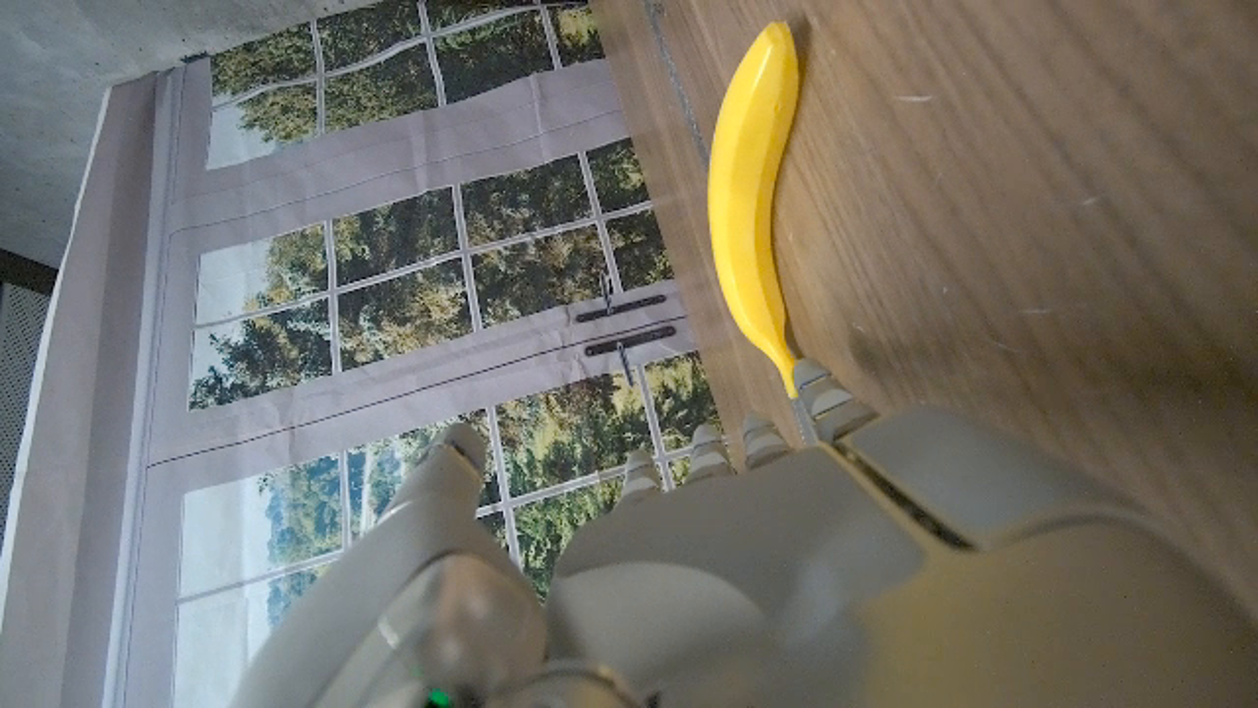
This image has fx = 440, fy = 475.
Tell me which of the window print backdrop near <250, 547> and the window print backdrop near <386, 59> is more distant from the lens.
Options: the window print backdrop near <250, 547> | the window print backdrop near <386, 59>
the window print backdrop near <386, 59>
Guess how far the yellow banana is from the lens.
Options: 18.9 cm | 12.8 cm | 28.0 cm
18.9 cm
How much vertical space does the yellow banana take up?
3.1 cm.
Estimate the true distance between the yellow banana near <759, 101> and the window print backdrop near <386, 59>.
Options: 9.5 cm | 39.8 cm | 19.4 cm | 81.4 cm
81.4 cm
